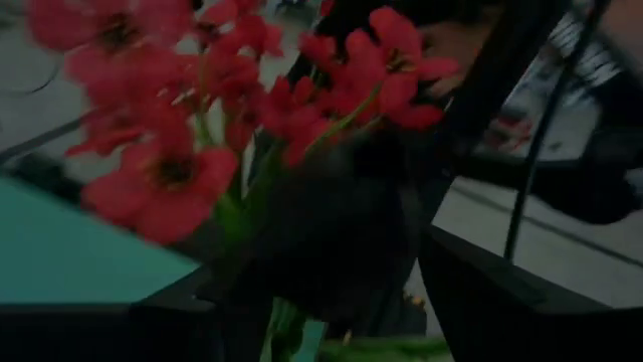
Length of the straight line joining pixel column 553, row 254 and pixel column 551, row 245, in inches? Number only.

3.7

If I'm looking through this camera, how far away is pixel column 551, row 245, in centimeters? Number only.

218.3

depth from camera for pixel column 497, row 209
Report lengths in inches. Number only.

92.2

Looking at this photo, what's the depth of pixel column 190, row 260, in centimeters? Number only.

41.8

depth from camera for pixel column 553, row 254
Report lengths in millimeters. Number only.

2111

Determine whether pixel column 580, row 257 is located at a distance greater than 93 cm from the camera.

Yes

